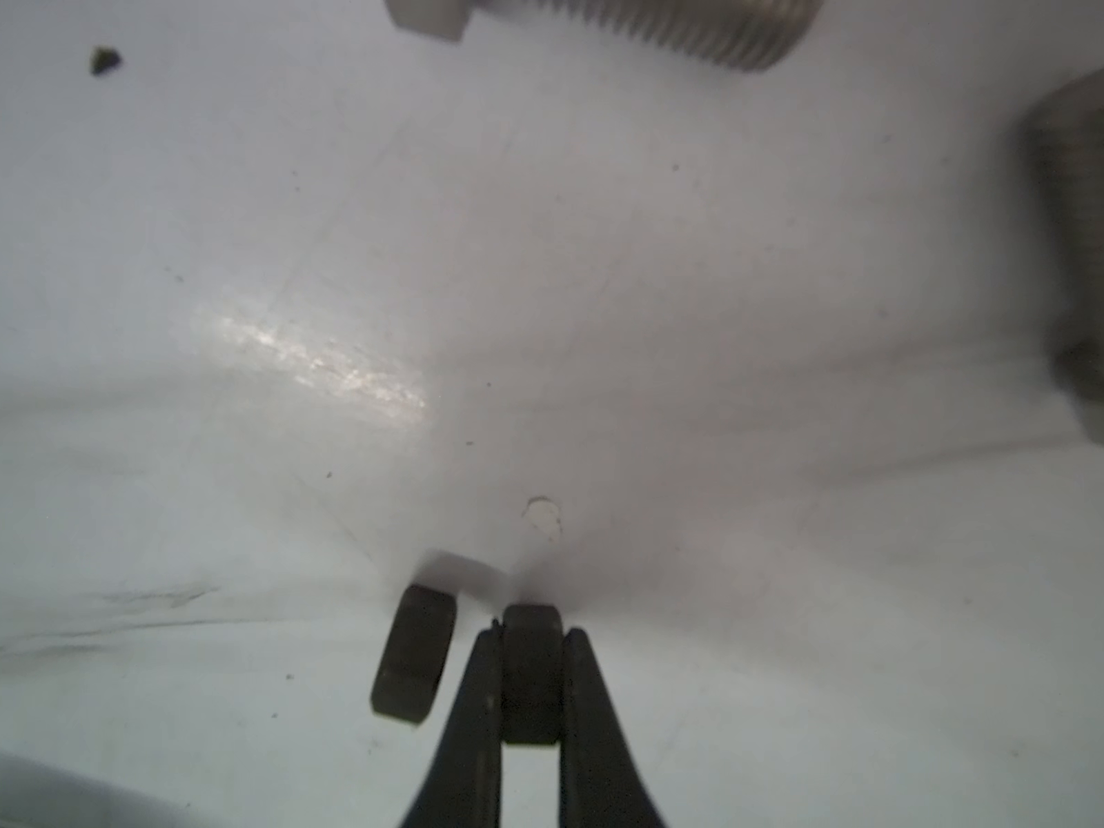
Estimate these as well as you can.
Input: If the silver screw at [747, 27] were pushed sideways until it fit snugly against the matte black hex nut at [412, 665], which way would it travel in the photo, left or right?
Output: Left
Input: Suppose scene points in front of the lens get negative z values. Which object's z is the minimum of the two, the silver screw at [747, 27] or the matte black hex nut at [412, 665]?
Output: The matte black hex nut
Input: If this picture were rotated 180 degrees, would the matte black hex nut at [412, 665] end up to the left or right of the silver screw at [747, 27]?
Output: Right
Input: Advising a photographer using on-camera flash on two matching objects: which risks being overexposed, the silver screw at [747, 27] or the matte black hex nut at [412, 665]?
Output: The silver screw
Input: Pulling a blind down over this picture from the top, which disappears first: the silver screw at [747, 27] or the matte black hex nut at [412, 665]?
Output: The silver screw
